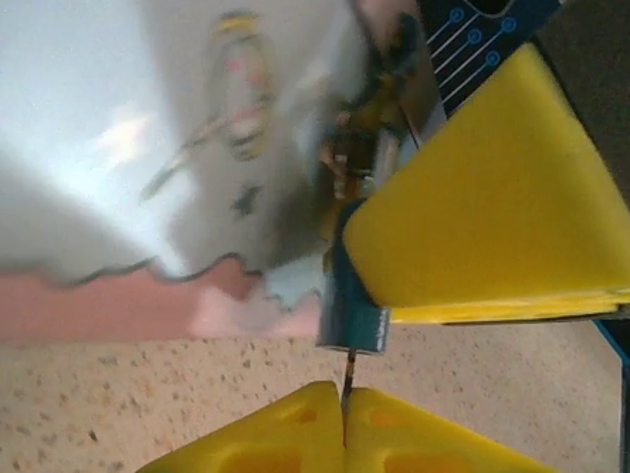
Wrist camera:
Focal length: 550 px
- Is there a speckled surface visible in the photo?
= Yes, there is.
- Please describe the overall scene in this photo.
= Yellow gripper fingers appear at the bottom of the view, close to a dark teal cylindrical object with a thin tip. A large yellow object with rounded corners lies to the right, and a glossy, pale sheet with blurred drawings and a pink border is at the upper left. Part of a pale, speckled surface is visible beneath them.
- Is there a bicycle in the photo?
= No, there is not.
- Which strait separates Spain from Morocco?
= The Strait of Gibraltar.
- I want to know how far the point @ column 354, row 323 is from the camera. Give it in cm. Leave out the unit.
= 9.4
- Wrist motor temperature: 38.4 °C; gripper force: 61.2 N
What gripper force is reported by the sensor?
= The reported gripper force is 61.2 N.
